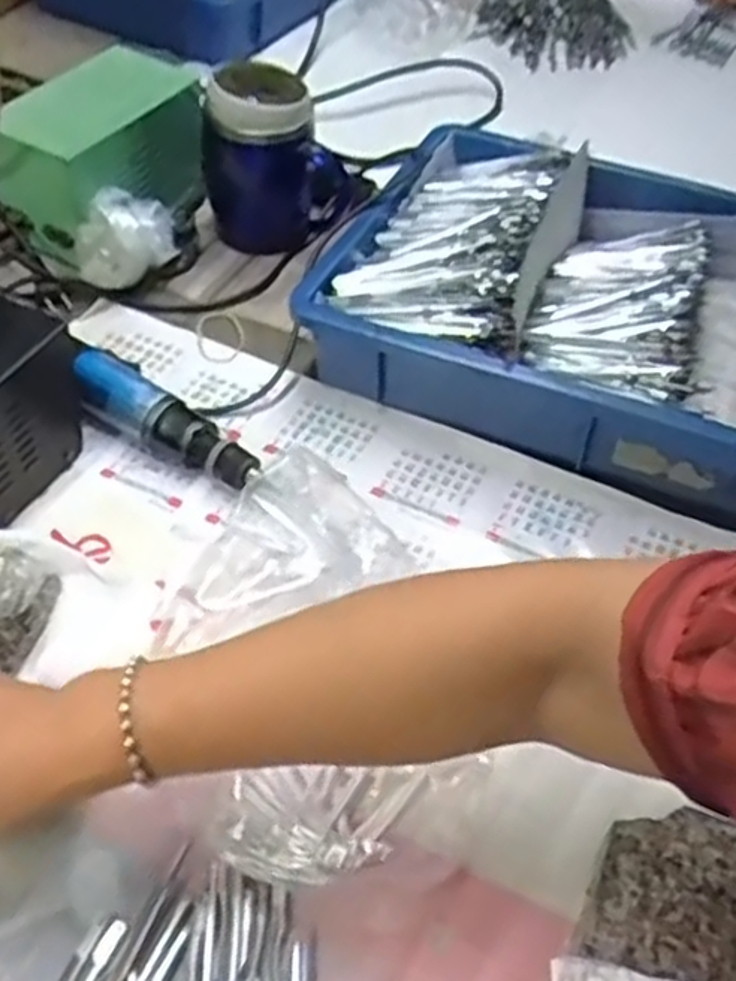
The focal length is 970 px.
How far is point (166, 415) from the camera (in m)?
0.624
